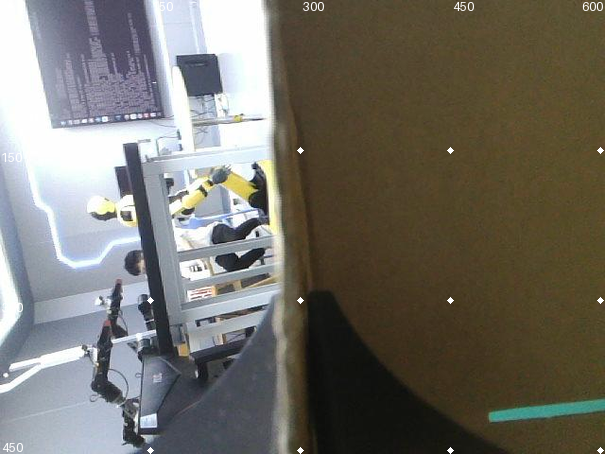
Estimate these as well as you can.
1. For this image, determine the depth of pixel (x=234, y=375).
That's 0.3 feet.
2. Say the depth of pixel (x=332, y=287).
Estimated at 0.5 feet.
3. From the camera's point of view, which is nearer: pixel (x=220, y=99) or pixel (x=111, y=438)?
Pixel (x=111, y=438) is closer to the camera.
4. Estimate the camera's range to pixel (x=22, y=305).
Close to 16.3 feet.
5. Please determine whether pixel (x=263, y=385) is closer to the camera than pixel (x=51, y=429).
yep
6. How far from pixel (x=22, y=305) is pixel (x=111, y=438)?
Just about 7.3 feet.
